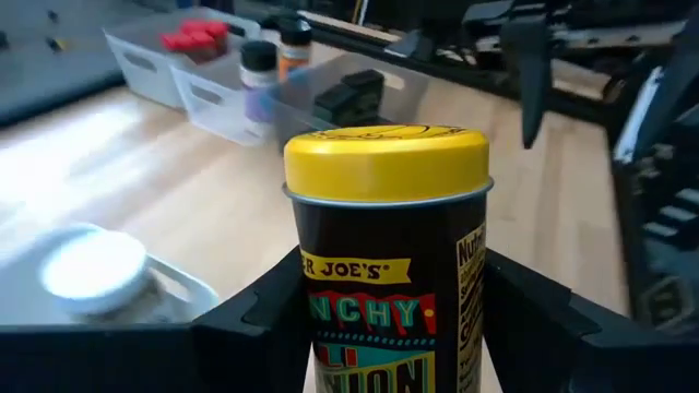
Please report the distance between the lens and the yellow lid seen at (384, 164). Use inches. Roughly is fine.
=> 3 inches.
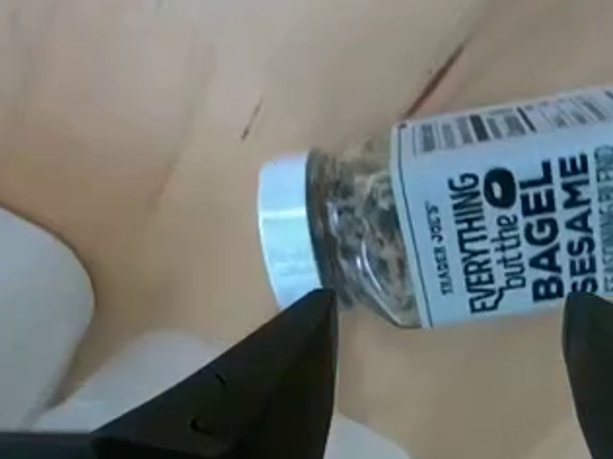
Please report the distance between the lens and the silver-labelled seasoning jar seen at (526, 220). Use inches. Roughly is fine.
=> 5 inches.
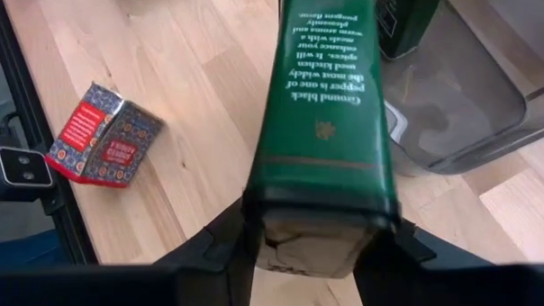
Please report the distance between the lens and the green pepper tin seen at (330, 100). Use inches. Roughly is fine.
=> 3 inches.
